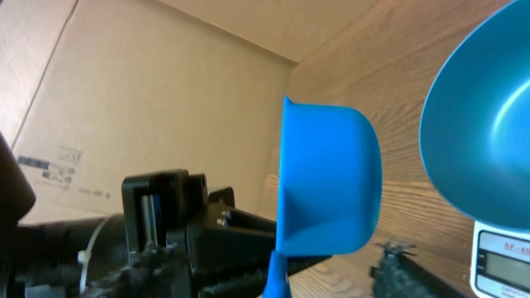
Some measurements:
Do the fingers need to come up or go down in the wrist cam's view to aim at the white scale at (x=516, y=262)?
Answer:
Nudge it down.
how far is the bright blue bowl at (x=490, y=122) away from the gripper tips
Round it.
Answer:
10 inches away.
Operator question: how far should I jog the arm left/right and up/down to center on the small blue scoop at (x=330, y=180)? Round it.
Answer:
Adjust 1 inch right and 0 inches up.
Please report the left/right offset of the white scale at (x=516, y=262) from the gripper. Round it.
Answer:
My estimate is 8 inches right.
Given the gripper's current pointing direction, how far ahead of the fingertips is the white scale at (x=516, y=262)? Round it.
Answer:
Looks like 4 inches.
